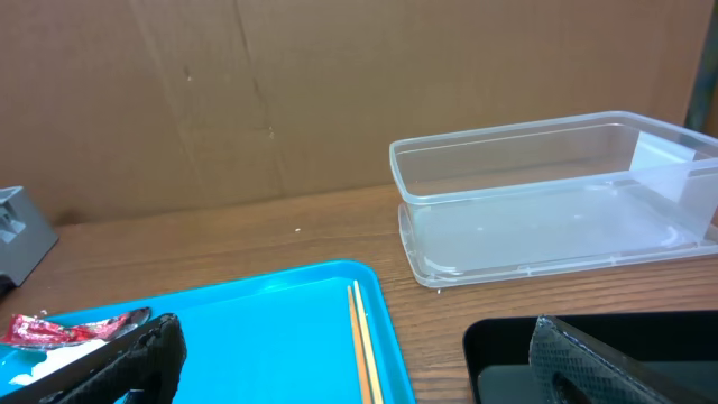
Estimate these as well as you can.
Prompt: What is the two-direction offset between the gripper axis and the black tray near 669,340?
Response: right 8.7 inches / down 5.0 inches

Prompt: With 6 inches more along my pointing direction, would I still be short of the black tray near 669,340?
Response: nope

